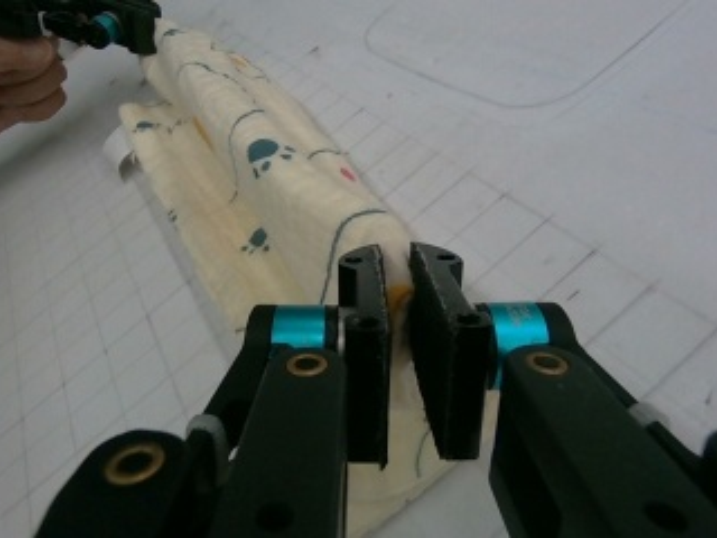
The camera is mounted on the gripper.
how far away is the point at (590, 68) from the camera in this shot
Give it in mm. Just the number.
200
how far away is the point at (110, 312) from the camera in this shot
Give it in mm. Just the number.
230
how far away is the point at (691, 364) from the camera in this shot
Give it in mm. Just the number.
127
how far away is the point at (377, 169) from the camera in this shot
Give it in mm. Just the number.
214
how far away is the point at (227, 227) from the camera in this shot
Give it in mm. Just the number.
221
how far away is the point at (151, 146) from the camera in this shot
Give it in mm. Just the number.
277
